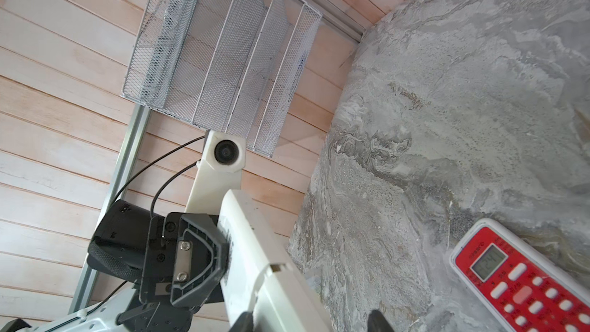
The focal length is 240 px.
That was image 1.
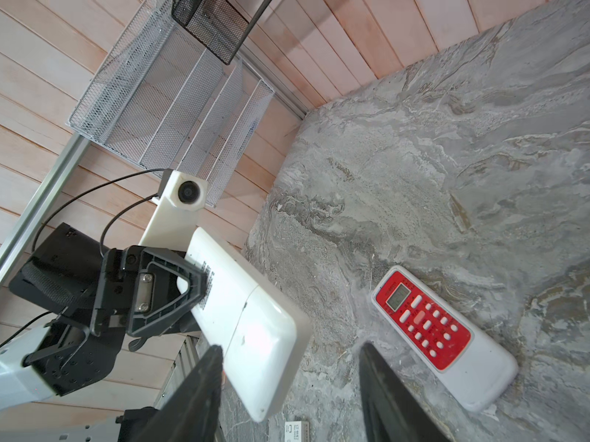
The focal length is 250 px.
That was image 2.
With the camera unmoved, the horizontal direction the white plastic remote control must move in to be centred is left.
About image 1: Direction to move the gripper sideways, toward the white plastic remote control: right.
